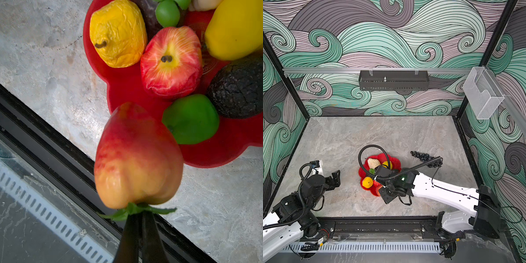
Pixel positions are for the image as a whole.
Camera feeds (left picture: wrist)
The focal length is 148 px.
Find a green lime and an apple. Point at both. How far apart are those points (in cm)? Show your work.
Green lime: pixel (191, 120), depth ≈ 13.7 cm
Apple: pixel (171, 61), depth ≈ 13.3 cm
Gap in the image plane ≈ 5.3 cm
Depth gap = 13.7 − 13.3 = 0.4 cm
Straight-line distance = √(gap in the image plane² + depth gap²) = √(5.3² + 0.4²) = 5.3 cm
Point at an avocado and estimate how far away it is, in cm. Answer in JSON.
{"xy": [253, 86], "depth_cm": 13.4}
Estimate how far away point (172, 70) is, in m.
0.13
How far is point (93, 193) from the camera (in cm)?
23.7
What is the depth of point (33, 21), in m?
0.21
